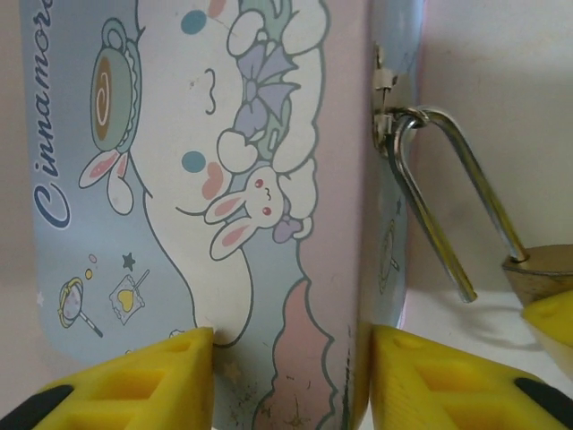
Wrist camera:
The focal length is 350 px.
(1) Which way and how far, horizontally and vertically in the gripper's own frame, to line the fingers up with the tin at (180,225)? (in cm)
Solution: left 3.1 cm; up 2.7 cm
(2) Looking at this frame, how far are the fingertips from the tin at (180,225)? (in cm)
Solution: 4.4 cm
